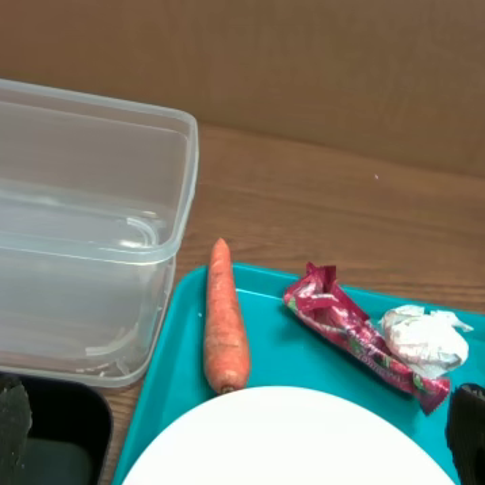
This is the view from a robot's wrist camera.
**Determine whether the carrot is within 10 centimeters of the end-effector fingertips.**
No

